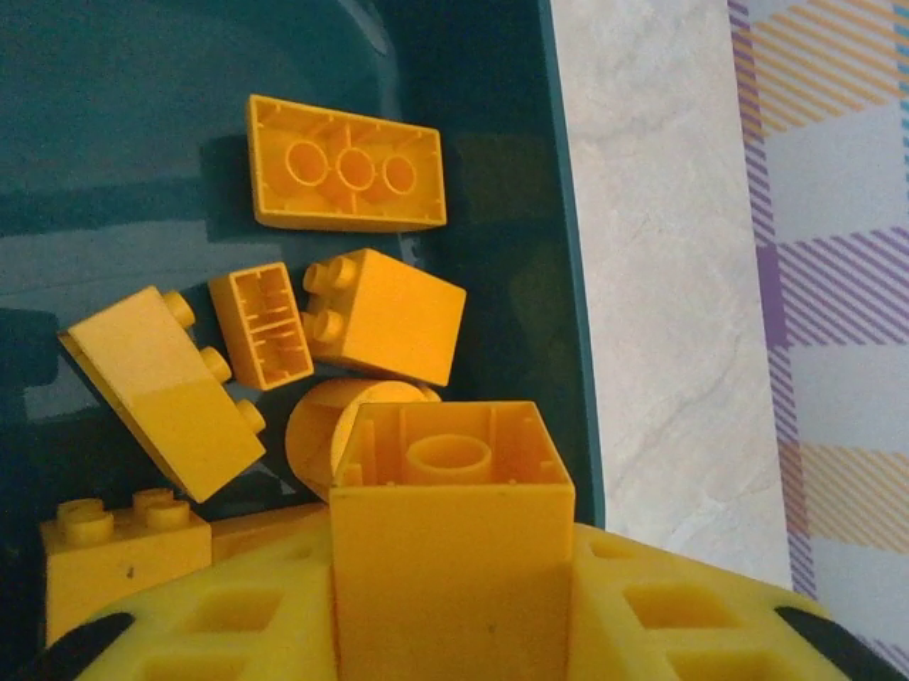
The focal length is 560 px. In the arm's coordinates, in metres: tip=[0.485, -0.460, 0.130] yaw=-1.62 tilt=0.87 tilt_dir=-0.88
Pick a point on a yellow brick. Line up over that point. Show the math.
Yellow brick: at (453, 474)
Going straight down, the gripper lands at: (238, 482)
Gap right in the image ≈ -0.009 m, ignoring height (the point only appears right of the landing spot because of the viewpoint)
Gap up in the image ≈ 0.016 m
Image right, in the arm's axes = (cos(yaw), sin(yaw)) = (cos(-1.62), sin(-1.62)) = (-0.049, -0.999)
Image up, in the arm's axes = (-sin(yaw), cos(yaw)) = (0.999, -0.049)
Move = gap right × image right + gap up × image up = -0.009 × (-0.049, -0.999) + 0.016 × (0.999, -0.049) = (0.016, 0.008) m
New position = tip + move = (0.485, -0.460) + (0.016, 0.008) = (0.501, -0.452) m
Distance to move = √(0.016² + 0.008²) = 0.018 m
Lined up to begin with (within 0.02 m)? 0.018 < 0.02, so yes
